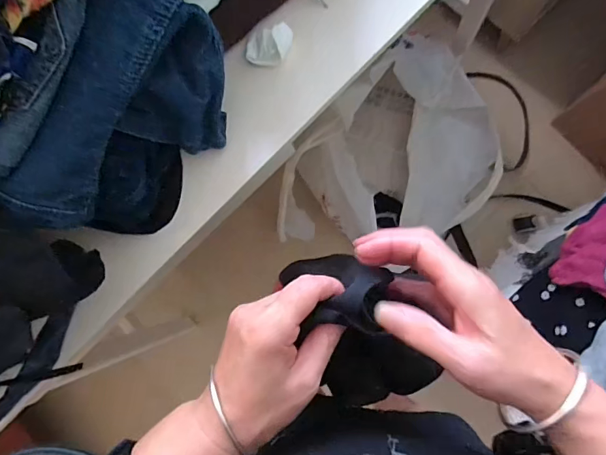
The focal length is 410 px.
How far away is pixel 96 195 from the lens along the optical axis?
39.9 cm

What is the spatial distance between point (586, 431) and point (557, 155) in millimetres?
1131

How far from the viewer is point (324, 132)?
3.127 ft

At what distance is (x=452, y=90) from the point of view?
3.515 ft

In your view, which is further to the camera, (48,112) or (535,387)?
(48,112)

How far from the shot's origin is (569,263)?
2.156ft

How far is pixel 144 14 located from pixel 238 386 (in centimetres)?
30.4

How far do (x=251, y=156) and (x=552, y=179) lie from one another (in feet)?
3.374

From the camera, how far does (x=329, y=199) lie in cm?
104.8

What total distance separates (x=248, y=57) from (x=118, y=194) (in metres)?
0.217

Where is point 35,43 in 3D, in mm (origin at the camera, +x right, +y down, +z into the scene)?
(-209, -144, 324)

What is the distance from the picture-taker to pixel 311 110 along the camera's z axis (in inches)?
19.51

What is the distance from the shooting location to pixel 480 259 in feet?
3.797

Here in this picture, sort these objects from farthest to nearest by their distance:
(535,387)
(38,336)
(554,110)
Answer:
1. (554,110)
2. (38,336)
3. (535,387)

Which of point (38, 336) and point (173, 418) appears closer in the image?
point (173, 418)

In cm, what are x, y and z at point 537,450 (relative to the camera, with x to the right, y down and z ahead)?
(15.9, 15.1, 28.1)

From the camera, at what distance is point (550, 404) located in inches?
9.20

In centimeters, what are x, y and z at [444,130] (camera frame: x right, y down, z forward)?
(37.7, -25.8, 110.4)

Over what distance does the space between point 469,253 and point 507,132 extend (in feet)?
1.174

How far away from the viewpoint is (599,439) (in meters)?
0.230

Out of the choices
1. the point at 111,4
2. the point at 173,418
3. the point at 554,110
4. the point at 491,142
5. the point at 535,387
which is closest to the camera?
the point at 535,387

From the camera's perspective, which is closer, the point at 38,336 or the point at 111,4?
the point at 111,4

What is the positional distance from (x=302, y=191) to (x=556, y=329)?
0.674 meters
